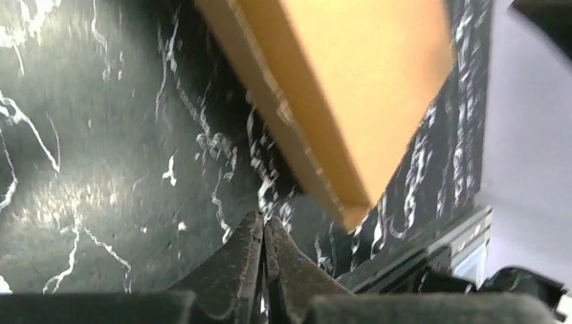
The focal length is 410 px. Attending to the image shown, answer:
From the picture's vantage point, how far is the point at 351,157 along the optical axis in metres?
0.27

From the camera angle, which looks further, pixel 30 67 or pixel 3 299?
pixel 30 67

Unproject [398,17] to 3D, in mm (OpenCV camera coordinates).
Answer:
(78, -101, 293)

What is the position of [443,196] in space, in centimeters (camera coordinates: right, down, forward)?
(21.6, 4.8, 57.6)

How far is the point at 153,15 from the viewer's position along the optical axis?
0.22m

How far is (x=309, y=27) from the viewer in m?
0.22

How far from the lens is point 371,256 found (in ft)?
1.42

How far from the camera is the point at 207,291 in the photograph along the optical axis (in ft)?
0.25

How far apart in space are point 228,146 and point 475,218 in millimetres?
569

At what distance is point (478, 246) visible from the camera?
72.4 centimetres

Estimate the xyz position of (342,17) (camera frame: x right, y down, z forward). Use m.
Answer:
(0.033, -0.084, 0.243)

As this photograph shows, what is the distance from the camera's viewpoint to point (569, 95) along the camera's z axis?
0.62 meters

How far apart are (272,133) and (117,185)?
0.370 ft

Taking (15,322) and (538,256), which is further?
(538,256)

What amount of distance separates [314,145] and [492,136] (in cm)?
54.7

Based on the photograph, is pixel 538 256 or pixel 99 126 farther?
pixel 538 256

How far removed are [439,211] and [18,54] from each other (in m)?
0.53

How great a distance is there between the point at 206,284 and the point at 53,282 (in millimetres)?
150

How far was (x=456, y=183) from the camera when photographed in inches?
24.04

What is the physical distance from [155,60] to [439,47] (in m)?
0.24

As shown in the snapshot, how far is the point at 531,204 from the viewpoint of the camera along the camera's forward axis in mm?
694

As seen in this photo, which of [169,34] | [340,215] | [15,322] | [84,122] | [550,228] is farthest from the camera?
[550,228]

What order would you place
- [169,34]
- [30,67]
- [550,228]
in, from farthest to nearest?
[550,228] > [169,34] > [30,67]
